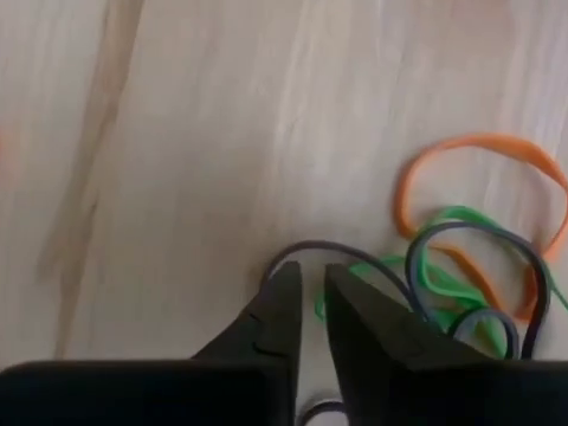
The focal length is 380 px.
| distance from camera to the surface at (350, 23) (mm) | 120 |
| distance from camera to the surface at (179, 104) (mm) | 116 |
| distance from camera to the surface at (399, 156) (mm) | 122 |
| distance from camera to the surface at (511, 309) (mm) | 125 |
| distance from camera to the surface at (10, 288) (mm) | 113 |
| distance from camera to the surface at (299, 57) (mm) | 119 |
